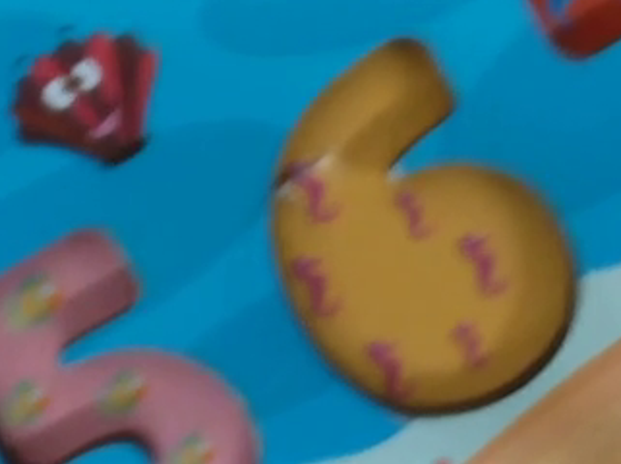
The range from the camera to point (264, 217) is 125 mm.
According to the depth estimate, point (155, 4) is 121 mm from the camera.
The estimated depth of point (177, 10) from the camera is 121 mm.
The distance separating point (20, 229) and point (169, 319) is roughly 18 mm.
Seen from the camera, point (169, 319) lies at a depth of 127 mm.
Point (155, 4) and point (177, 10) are 2 mm apart.
